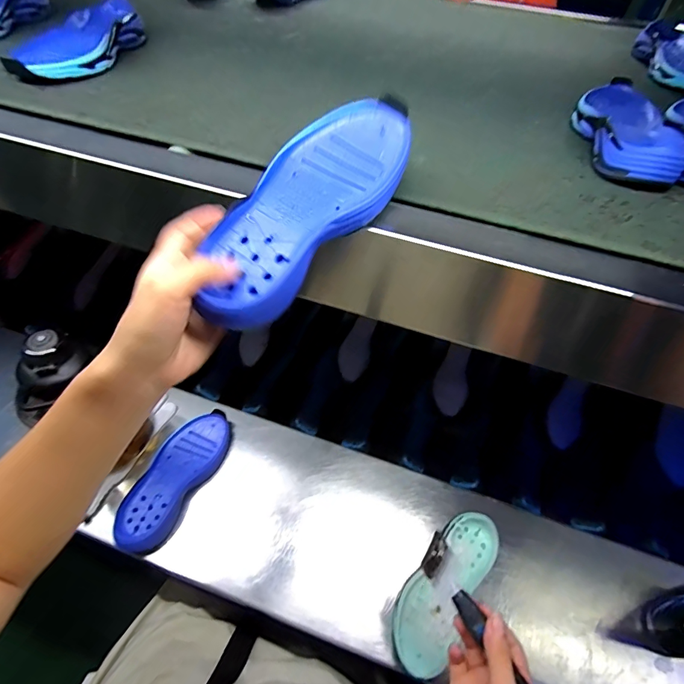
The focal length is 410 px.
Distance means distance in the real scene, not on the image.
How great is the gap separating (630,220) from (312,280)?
0.580 meters

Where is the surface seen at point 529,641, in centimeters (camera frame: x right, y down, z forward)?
(23.3, 37.2, 50.6)

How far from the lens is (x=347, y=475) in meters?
0.619

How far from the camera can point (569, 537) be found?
0.570 metres

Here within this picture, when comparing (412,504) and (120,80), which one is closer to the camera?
(120,80)

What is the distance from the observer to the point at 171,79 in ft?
1.553

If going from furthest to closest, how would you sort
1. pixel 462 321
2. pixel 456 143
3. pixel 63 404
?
pixel 462 321
pixel 456 143
pixel 63 404

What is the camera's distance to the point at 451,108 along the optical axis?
48.8cm

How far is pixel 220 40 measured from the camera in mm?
574

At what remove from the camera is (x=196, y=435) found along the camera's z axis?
62.4 cm

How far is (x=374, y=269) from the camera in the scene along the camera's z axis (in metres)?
0.827

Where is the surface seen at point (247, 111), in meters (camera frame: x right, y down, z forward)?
(-0.100, -0.245, 0.433)

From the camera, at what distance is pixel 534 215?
338 millimetres

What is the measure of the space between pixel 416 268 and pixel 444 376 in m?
0.211

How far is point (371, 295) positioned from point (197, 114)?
0.486 metres

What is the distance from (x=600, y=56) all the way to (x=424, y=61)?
285 millimetres

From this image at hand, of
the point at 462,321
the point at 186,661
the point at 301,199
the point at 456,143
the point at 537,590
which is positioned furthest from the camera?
the point at 462,321

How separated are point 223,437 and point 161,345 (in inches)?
15.90

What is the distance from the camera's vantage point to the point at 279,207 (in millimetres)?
302

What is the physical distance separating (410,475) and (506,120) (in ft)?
1.592

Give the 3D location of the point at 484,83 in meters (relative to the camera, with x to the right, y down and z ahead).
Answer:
(0.189, -0.343, 0.541)

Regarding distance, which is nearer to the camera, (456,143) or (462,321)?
(456,143)

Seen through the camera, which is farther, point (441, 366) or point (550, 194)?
point (441, 366)
